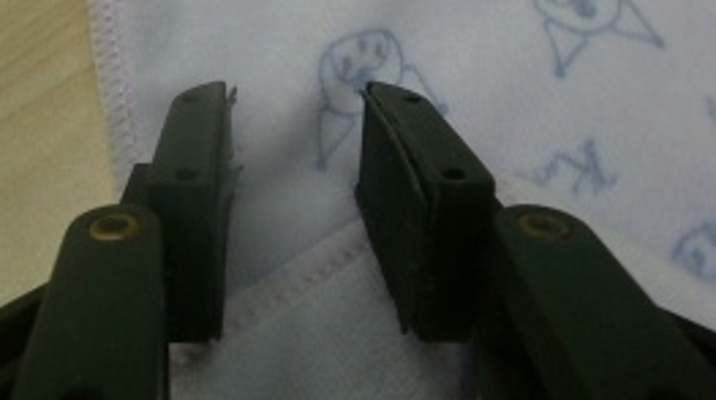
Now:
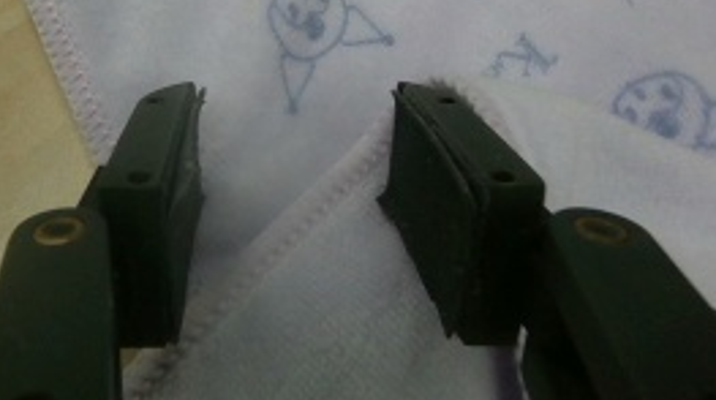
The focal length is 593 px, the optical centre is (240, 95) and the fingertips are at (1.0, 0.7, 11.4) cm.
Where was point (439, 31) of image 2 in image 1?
[500, 110]
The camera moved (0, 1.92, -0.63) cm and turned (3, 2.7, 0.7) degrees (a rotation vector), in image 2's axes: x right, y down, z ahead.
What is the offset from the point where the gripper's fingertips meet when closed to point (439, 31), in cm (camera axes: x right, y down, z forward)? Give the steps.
Match in image 1: (500, 110)
Lens distortion: small
Without the rotation = (500, 110) rotated by (-3, -2.7, -0.7) degrees = (468, 138)
Parallax in y = 138 - 31 = 107 px
Pixels from centre = 138 - 95 = 43 px
Depth = (focal length · move down - pixels from centre · move ahead) / parallax = (593 · 1.92 - 43 · (-0.63)) / 107 = (1138.56 - (-27.09)) / 107 = 1165.65 / 107 = 10.9 cm
Right of the camera = (x - centre x) · depth / focal length = (439 - 240) · 10.9 / 593 = 3.7 cm
Down from the camera = (y - centre y) · depth / focal length = (31 - 95) · 10.9 / 593 = -1.2 cm
Offset = (right, down, depth) - fingertips = (3.7, -1.2, 10.9) - (1.0, 0.7, 11.4) = (2.7, -1.9, -0.5) cm
If I closed now, would that point be between the fingertips? no
